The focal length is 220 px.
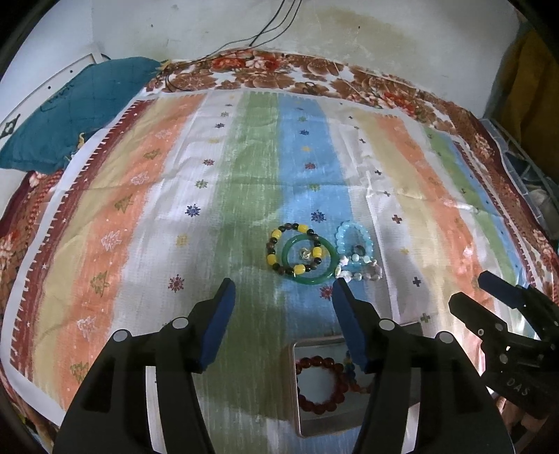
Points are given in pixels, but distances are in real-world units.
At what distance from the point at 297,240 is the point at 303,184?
107 millimetres

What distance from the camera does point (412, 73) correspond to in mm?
664

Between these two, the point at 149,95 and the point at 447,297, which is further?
the point at 149,95

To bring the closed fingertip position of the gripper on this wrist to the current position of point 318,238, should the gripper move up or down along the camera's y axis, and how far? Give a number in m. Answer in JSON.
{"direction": "up", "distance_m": 0.024}

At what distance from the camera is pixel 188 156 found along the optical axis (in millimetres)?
362

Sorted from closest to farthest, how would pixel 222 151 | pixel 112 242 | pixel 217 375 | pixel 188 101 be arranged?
pixel 217 375 → pixel 112 242 → pixel 222 151 → pixel 188 101

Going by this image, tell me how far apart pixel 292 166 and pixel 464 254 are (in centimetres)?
38.8

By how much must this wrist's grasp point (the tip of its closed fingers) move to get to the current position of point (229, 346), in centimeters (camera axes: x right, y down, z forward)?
(-5.8, 9.0, 7.2)

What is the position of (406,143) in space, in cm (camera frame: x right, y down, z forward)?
(35.6, -25.3, 51.1)

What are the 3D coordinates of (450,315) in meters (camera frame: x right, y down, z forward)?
(0.263, 0.134, 0.242)

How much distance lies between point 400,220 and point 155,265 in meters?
0.384

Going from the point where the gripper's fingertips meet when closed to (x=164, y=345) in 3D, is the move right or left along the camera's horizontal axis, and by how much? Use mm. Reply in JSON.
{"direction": "left", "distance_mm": 44}

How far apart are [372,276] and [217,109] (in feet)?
1.656

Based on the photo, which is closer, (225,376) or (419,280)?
(225,376)

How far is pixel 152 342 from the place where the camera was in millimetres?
66

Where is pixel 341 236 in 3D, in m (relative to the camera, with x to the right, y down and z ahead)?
(0.084, 0.008, 0.302)

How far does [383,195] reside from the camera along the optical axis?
0.359 meters

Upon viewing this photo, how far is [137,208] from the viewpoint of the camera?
28.3 centimetres

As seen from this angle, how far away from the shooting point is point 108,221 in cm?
26.2

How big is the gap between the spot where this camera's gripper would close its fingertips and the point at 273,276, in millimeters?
132

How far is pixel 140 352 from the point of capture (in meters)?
0.060

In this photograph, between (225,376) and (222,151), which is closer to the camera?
(225,376)

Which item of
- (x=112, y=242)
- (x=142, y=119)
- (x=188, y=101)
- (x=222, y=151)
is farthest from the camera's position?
(x=188, y=101)

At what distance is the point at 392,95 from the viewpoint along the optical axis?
65.1cm

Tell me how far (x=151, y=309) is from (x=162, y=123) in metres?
0.444

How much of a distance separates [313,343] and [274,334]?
1.95 inches

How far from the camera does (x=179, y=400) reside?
4.2 cm
